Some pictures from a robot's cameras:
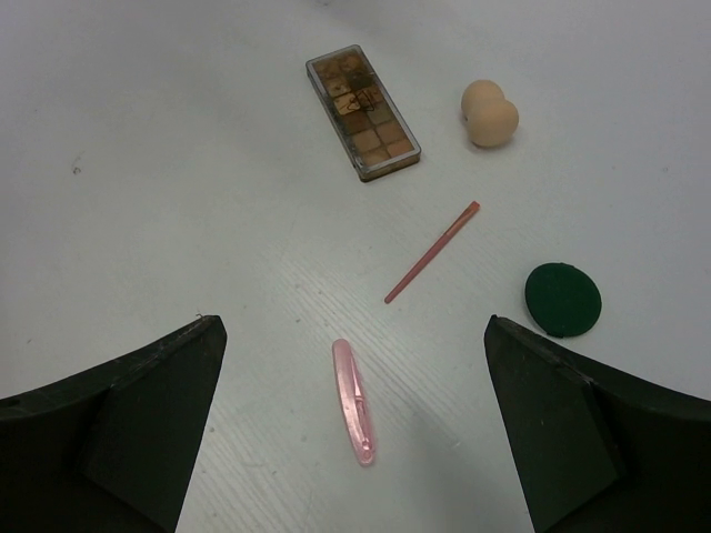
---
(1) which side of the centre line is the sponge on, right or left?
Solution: right
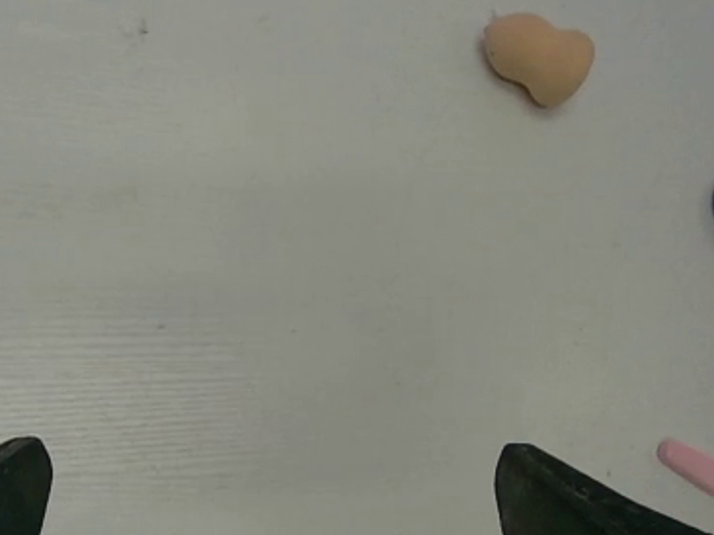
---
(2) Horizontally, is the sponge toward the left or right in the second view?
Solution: right
